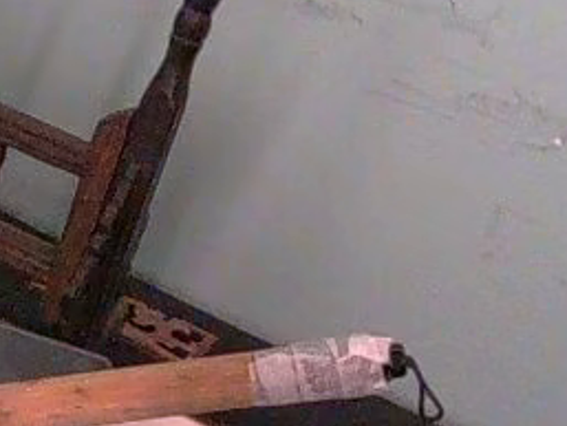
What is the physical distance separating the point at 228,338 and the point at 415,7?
0.185 m

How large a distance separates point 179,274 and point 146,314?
0.039 meters

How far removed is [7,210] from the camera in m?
0.459

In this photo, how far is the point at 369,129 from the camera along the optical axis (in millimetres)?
411

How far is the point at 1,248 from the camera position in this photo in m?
0.333

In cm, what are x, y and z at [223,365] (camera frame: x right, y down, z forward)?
(-1.4, 3.7, 20.9)

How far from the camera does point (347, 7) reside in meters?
0.394

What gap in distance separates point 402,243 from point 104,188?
16.7 centimetres

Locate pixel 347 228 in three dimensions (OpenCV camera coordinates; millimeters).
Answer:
(31, 8, 429)

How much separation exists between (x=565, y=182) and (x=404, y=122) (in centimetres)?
7.7

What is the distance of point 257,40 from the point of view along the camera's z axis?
41.0 cm

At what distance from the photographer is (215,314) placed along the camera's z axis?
1.517 ft

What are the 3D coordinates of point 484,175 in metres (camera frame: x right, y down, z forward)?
(0.092, -0.017, 0.404)

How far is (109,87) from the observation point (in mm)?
436

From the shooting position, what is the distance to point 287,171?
0.427 metres

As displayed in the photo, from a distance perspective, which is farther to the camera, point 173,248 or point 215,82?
point 173,248

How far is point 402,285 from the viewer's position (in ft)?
1.416

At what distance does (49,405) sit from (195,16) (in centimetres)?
14.2

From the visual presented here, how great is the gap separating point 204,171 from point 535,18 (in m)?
0.172
